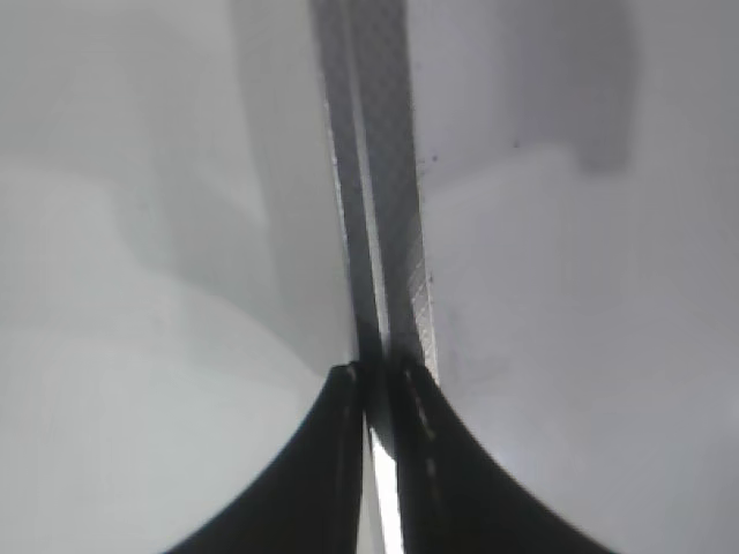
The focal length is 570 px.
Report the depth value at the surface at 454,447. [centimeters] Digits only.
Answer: 8.5
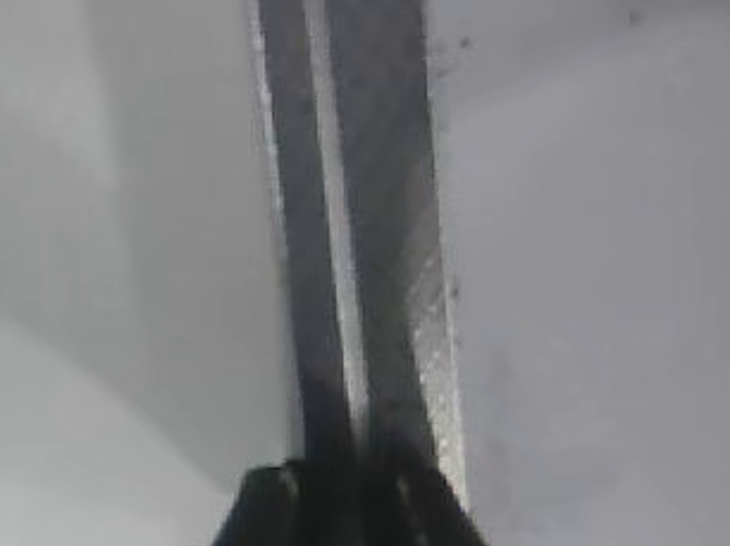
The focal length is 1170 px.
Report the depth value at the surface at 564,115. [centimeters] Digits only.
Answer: 11.6
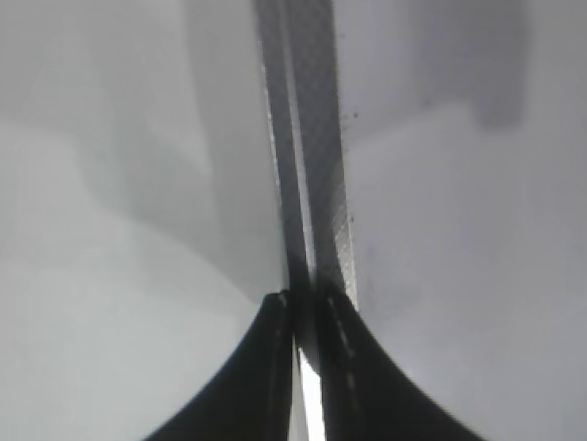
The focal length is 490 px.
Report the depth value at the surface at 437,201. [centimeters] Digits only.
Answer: 12.1
